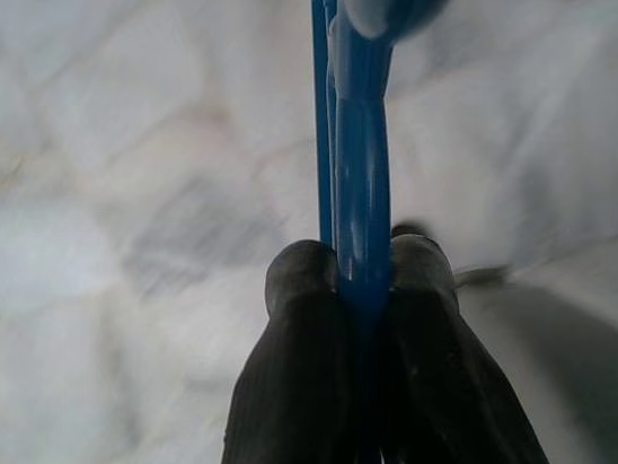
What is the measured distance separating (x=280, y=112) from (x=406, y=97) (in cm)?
16.4

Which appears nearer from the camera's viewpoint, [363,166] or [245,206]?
[363,166]

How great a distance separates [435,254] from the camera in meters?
0.088

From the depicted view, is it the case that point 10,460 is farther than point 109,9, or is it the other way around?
point 10,460

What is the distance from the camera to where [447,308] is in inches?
2.71

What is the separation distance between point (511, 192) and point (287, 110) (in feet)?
1.013

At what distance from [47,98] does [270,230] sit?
36.8 cm

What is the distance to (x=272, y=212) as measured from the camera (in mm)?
618

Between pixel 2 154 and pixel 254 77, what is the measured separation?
0.397m

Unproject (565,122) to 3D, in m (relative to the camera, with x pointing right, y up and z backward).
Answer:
(0.320, 0.136, -0.556)

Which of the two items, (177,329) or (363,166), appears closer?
(363,166)

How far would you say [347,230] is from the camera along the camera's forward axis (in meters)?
0.073

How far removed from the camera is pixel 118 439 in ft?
2.282

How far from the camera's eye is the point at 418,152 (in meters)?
0.579

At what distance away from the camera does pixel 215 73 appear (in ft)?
1.985

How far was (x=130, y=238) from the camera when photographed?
660mm

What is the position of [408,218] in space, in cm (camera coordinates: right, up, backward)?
(13.1, 1.7, -58.8)

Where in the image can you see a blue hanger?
(359,146)
